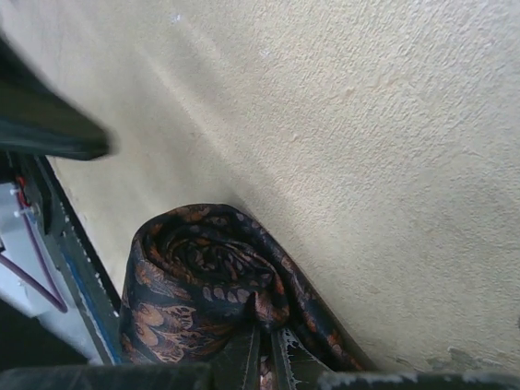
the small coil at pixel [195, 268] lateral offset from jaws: left: 2.4 cm
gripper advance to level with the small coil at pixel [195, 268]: 0.5 cm
